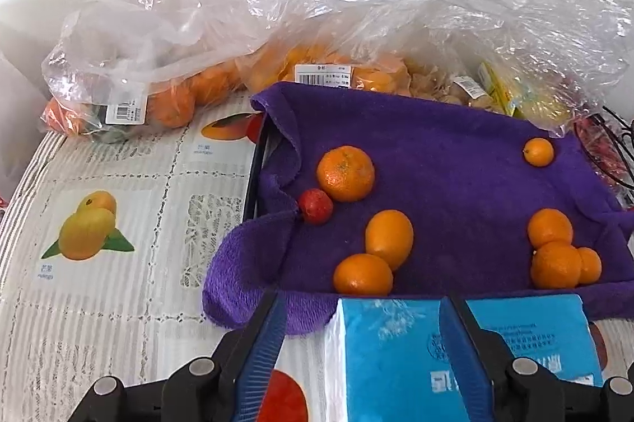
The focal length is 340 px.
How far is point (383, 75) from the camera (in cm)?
31.6
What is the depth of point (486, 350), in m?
0.083
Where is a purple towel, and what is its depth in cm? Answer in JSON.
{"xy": [453, 171], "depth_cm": 31.2}
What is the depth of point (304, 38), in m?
0.276
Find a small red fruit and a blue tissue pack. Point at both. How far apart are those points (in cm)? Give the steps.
Small red fruit: at (316, 206), depth: about 23.3 cm
Blue tissue pack: at (402, 384), depth: about 13.4 cm
Difference in the image plane: about 9.2 cm
Depth difference = 23.3 - 13.4 = 9.9 cm
Straight-line distance = sqrt(difference in the image plane^2 + depth difference^2) = sqrt(9.2^2 + 9.9^2) = 13.5 cm
